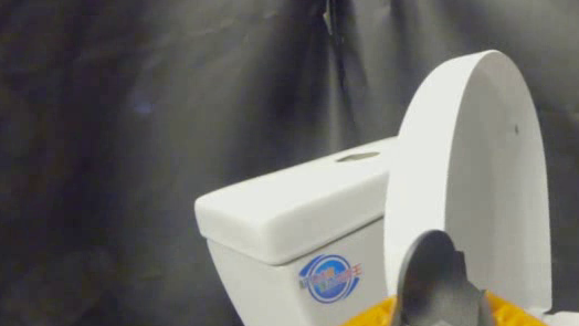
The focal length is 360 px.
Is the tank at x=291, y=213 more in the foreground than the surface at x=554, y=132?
Yes
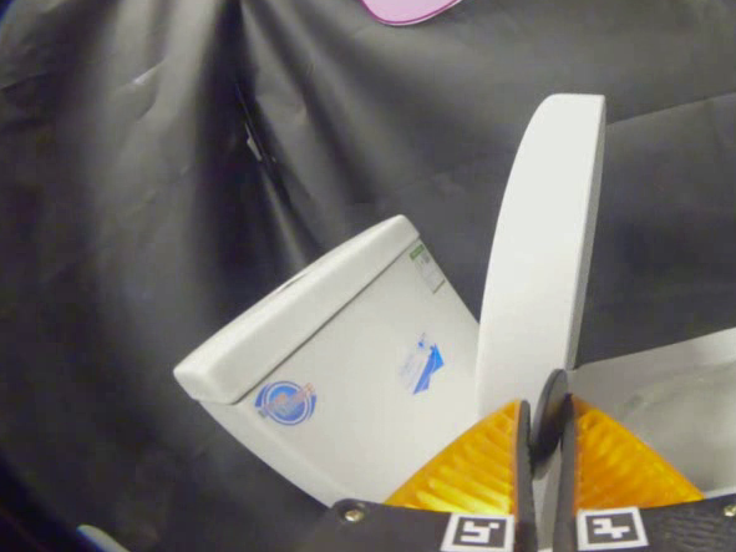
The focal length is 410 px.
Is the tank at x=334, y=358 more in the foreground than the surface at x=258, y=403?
No
